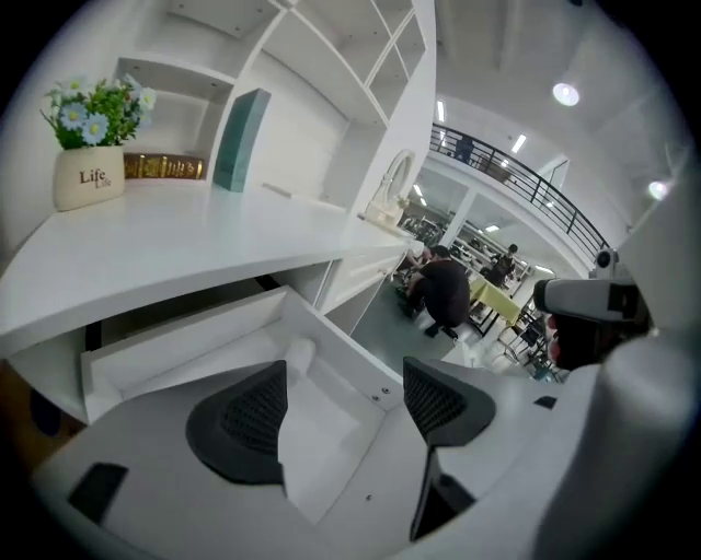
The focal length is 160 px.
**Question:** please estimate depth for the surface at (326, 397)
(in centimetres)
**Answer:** about 23.8 centimetres

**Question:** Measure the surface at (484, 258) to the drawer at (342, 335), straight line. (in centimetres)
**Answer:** about 478.8 centimetres

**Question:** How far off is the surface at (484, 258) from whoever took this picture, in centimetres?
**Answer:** about 348.6 centimetres

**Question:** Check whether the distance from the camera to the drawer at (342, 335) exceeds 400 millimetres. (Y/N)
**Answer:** N

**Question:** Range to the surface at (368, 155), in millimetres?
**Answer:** about 750 millimetres

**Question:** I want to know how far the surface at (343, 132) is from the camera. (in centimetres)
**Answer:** about 75.9 centimetres

